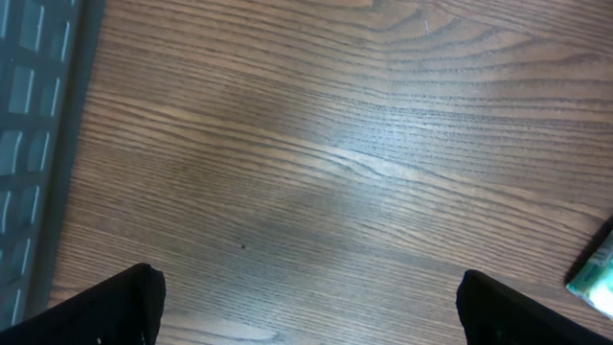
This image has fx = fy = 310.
Q1. Distance, point [384, 195] to point [475, 97]? Give it in cm. Digits only.
A1. 11

Q2. Distance, point [348, 207] to point [347, 58]? Give it in cm. Digits only.
A2. 12

Q3. Distance, point [563, 27] to point [206, 264]? Give it in cm. Digits only.
A3. 35

Q4. Point [384, 195] — depth? Give it in cm. Digits only.
A4. 25

Q5. Along the viewing direction, how far away is point [216, 238]? Give it in cm. Digits only.
A5. 26

Q6. Depth reading at point [347, 58]? Give it in cm. Digits only.
A6. 25

